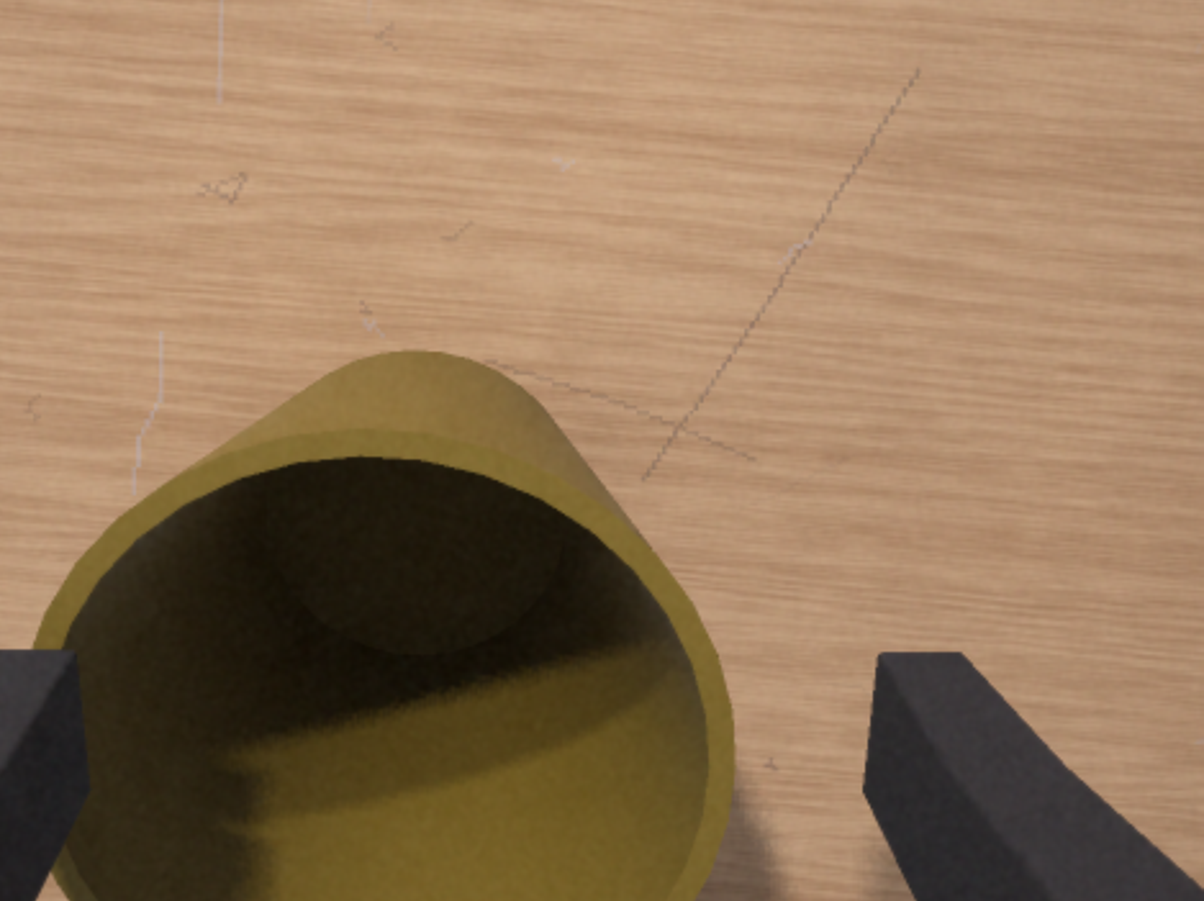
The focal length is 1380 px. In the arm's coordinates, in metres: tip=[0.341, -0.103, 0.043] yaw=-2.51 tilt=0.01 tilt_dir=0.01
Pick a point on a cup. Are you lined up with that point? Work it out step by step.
Cup: at (388, 725)
Where the gripper would land: (484, 475)
Offset right in the image ≈ -0.016 m
Offset up in the image ≈ -0.035 m
Image right, in the arm's axes = (cos(yaw), sin(yaw)) = (cos(-2.51), sin(-2.51)) = (-0.807, -0.590)
Image up, in the arm's axes = (-sin(yaw), cos(yaw)) = (0.590, -0.807)
Move = offset right × image right + offset up × image up = -0.016 × (-0.807, -0.590) + (-0.035) × (0.590, -0.807) = (-0.008, 0.038) m
Target = tip + move = (0.341, -0.103) + (-0.008, 0.038) = (0.333, -0.065) m
Length of the move = √((-0.008)² + 0.038²) = 0.039 m
Lined up (within 0.02 m)? 0.039 ≥ 0.02, so no
